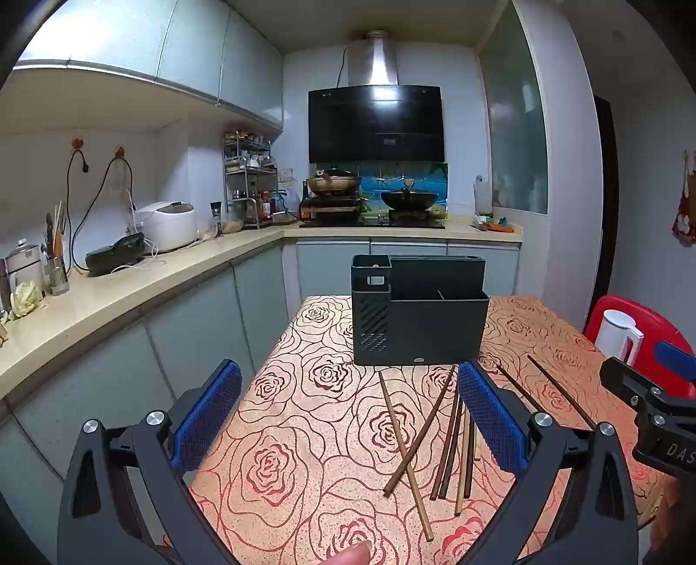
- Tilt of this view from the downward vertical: 72°
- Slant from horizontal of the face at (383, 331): 88°
